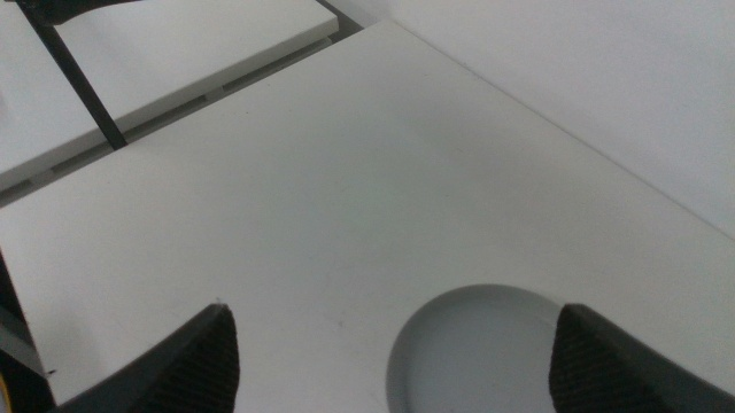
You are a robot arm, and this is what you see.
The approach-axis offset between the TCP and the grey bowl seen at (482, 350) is 292 millimetres.
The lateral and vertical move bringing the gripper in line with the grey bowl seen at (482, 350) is 97 millimetres right and 206 millimetres down.
